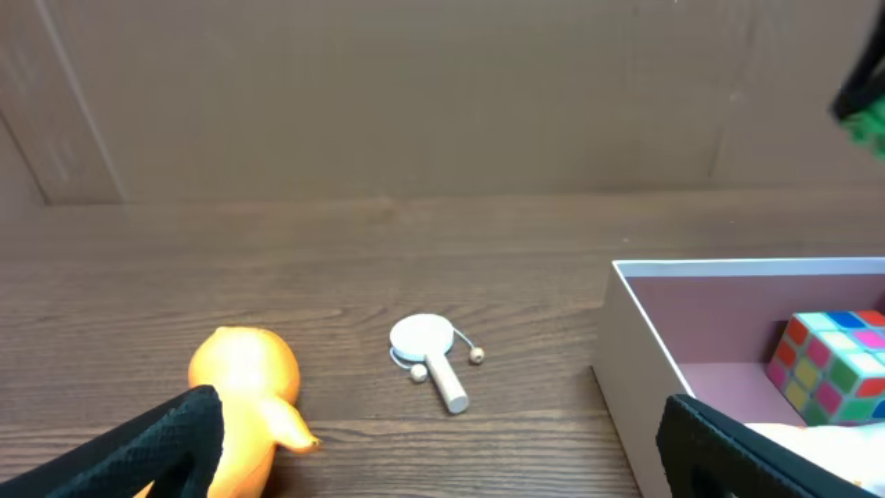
<question>In a horizontally flipped copy of this photo, which side would the cube near (824, 371) be on compared with the orange toy, right or left?</question>
<answer>left</answer>
<question>If the picture were rotated 90 degrees to the right, would the orange toy sit below or above the wooden handle?</question>
<answer>above</answer>
<question>If someone at the camera is told to take the rightmost of the two, which do they pick, the cube near (824, 371) or the wooden handle?</question>
<answer>the cube</answer>
